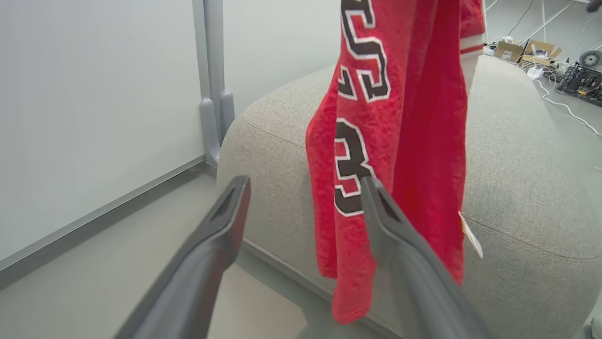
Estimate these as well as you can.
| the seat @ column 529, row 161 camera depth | 374 mm |
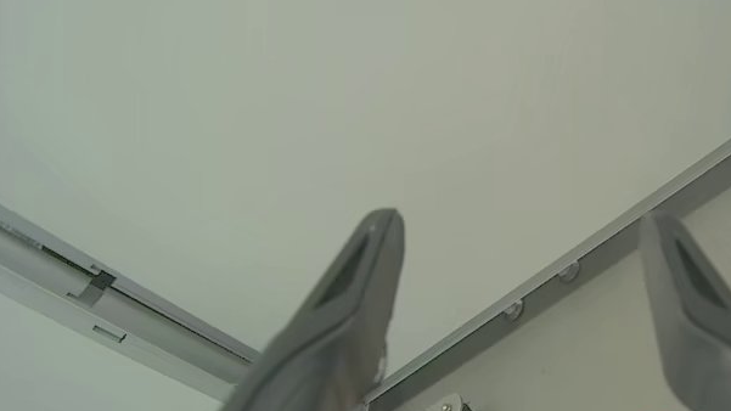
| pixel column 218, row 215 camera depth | 808 mm |
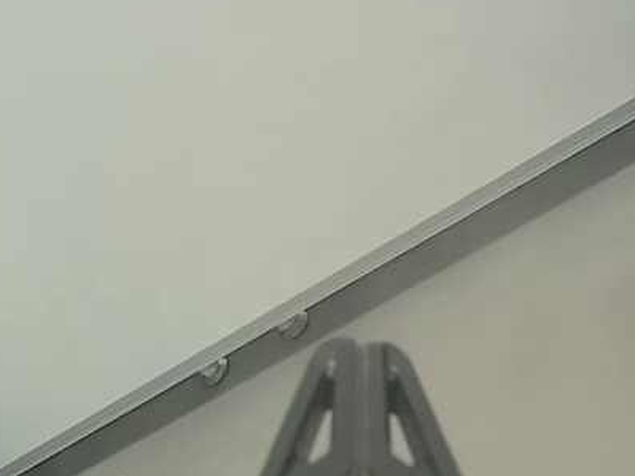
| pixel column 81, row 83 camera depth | 629 mm |
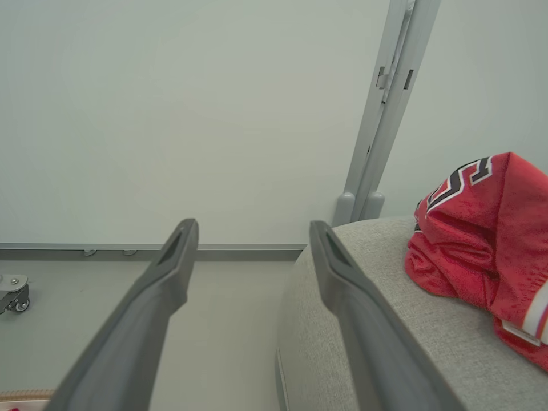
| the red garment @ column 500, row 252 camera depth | 230 mm |
